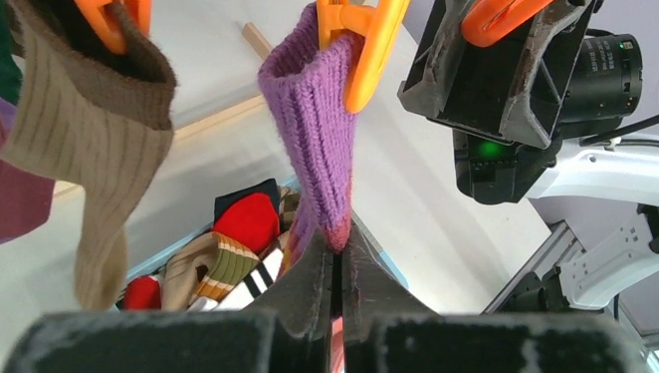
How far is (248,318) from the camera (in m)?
0.035

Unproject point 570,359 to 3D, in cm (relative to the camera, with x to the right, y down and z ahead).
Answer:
(1.8, 1.3, 3.2)

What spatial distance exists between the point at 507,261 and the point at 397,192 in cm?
25.9

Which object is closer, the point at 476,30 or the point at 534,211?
the point at 476,30

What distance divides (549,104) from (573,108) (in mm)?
81

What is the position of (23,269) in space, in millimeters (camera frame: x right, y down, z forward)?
(-307, 83, 436)

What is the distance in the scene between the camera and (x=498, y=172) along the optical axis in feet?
1.074

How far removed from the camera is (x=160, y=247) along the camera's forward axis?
50.8cm

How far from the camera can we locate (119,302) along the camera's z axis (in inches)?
16.33

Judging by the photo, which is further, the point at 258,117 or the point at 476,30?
the point at 258,117

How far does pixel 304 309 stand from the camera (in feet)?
0.257

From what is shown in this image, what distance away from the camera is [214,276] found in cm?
42.3

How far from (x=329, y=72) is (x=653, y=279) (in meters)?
1.015

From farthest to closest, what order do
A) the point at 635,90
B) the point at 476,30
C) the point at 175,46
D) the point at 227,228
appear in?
the point at 175,46, the point at 227,228, the point at 635,90, the point at 476,30

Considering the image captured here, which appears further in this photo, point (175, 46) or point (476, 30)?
point (175, 46)

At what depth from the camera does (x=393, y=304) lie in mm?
80

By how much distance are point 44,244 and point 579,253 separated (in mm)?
955

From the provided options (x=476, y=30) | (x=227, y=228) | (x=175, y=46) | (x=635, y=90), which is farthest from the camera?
(x=175, y=46)

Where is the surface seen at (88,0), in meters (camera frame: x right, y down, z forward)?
(-0.061, -0.047, 0.109)

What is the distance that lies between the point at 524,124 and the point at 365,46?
0.137 metres

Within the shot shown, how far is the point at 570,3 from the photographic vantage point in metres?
0.188

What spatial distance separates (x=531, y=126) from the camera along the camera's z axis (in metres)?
0.206

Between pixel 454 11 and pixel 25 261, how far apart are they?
0.467 meters
